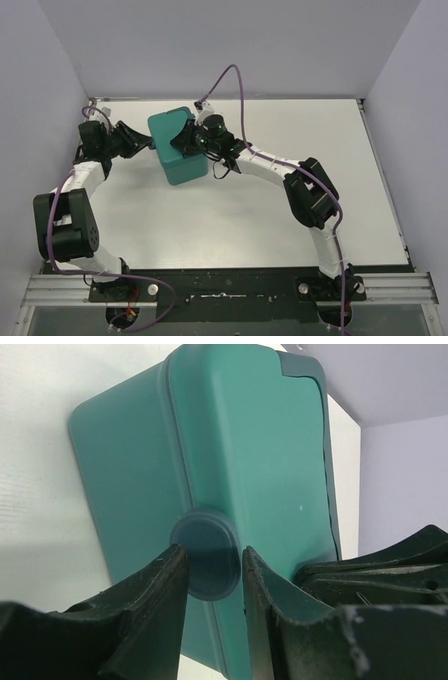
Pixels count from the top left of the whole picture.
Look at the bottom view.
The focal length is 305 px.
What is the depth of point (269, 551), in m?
0.181
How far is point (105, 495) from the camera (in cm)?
22.4
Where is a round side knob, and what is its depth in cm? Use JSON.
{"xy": [206, 554], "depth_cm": 15.2}
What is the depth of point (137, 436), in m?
0.180
